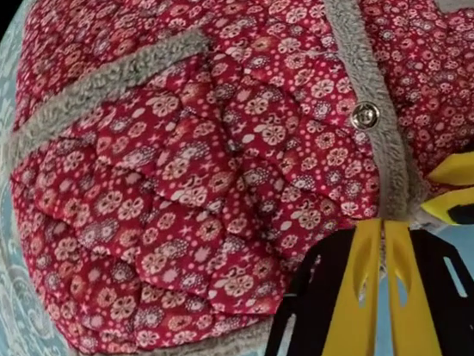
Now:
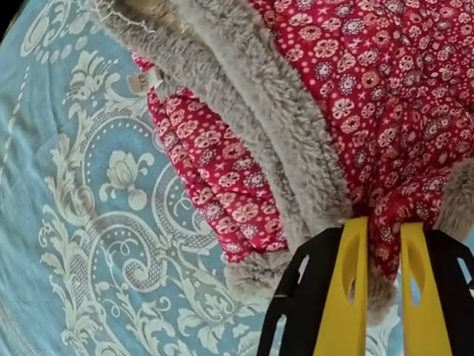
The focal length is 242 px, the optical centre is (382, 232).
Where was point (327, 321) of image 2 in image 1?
moved
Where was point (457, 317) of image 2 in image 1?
on the gripper
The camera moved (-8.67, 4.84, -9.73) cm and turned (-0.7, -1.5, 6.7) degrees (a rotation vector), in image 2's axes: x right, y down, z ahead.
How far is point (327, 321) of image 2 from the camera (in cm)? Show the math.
Same point in image 1: it moved, so can't triangulate
Depth by eye ≈ 7.5 cm
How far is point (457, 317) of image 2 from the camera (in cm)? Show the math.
Same point in image 1: it moves with the camera, so can't triangulate
Depth by eye ≈ 7.6 cm
